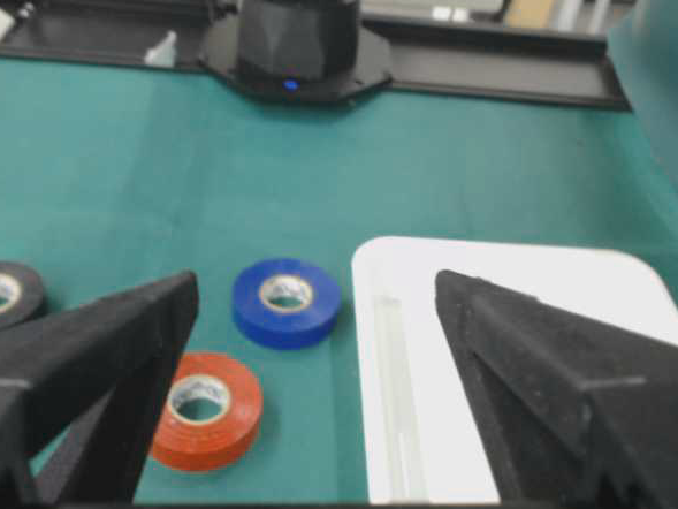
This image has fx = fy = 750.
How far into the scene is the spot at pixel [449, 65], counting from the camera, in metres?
0.836 m

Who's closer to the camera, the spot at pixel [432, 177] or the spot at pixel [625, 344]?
the spot at pixel [625, 344]

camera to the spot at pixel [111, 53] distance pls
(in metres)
0.765 m

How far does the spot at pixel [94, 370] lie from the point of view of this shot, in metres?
0.103 m

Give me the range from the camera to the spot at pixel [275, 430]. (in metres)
0.441 m

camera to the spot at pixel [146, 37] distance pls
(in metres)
0.810 m

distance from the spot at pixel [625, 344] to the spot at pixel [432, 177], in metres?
0.573 m

